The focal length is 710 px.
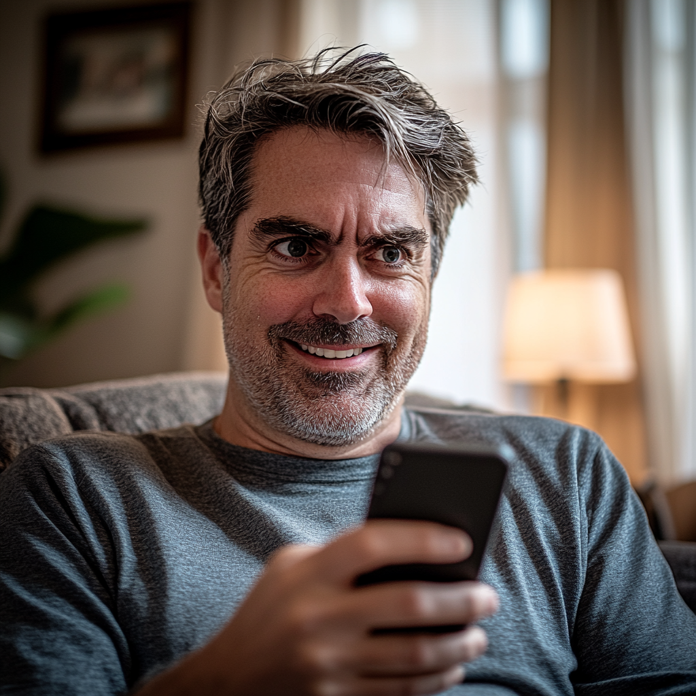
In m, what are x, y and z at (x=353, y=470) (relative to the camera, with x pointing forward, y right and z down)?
(0.93, 0.01, 0.16)

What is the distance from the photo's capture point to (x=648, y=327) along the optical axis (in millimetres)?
2424

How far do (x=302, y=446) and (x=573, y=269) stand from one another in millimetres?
1835

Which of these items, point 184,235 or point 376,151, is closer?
point 376,151

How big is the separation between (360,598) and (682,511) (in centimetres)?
111

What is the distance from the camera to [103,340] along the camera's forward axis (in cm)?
307

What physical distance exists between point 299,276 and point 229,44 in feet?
7.63

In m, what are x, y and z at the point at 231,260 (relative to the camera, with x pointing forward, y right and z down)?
(1.02, -0.17, -0.13)

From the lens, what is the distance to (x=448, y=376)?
2.70 meters

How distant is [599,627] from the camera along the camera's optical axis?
33.3 inches

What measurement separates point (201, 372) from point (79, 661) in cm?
221

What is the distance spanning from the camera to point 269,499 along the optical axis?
883mm

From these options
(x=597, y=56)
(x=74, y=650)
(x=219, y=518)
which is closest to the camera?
(x=74, y=650)

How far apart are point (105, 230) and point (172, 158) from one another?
416 millimetres

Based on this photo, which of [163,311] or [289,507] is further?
[163,311]

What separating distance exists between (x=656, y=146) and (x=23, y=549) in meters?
2.39

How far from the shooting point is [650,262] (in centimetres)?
243

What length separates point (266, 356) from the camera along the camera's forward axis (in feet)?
3.09

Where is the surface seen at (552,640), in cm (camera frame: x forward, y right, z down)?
(82, 24, 34)

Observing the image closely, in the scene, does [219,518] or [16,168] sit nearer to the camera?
[219,518]

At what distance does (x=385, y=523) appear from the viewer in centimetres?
51

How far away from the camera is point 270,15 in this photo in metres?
2.89

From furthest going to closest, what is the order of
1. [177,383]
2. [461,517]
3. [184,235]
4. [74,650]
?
1. [184,235]
2. [177,383]
3. [74,650]
4. [461,517]
